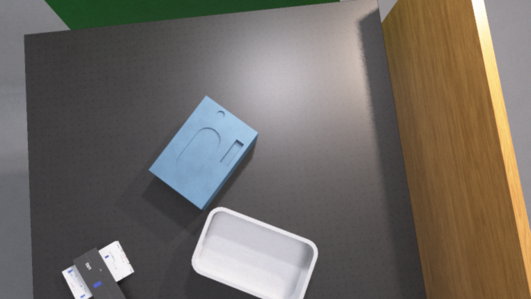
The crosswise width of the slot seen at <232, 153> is 0.8 inches.
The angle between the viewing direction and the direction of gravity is 11 degrees.
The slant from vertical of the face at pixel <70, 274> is 90 degrees.
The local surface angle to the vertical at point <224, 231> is 90 degrees.
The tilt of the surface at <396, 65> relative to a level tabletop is 90 degrees.
